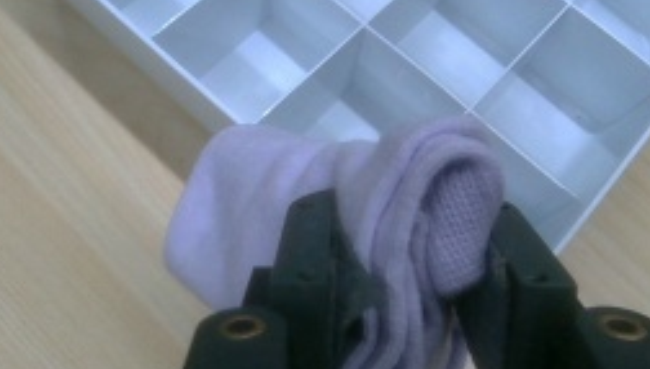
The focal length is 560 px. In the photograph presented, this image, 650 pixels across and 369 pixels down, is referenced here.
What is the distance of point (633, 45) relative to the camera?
0.321 m

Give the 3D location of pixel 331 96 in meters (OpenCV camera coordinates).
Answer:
(0.004, -0.045, 0.287)

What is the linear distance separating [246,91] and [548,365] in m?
0.248

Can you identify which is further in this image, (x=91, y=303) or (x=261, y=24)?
(x=261, y=24)

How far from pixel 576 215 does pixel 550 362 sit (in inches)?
6.15

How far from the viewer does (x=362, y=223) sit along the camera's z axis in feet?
0.282

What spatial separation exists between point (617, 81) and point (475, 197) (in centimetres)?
22.7

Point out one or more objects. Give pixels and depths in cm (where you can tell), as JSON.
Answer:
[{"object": "rolled sock", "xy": [367, 236], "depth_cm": 8.6}, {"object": "tray", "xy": [622, 45]}]

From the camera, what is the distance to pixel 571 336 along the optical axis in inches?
2.72

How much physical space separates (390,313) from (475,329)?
0.014 m

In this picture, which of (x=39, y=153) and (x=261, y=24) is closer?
(x=39, y=153)

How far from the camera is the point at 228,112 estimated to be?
213mm

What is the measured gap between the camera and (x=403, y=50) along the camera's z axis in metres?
0.312

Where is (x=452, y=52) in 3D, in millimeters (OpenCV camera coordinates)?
(72, -74, 314)

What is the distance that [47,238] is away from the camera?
0.899 feet

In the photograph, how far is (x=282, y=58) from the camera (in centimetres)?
30.7

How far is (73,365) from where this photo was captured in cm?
25.6

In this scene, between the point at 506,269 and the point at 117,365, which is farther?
the point at 117,365
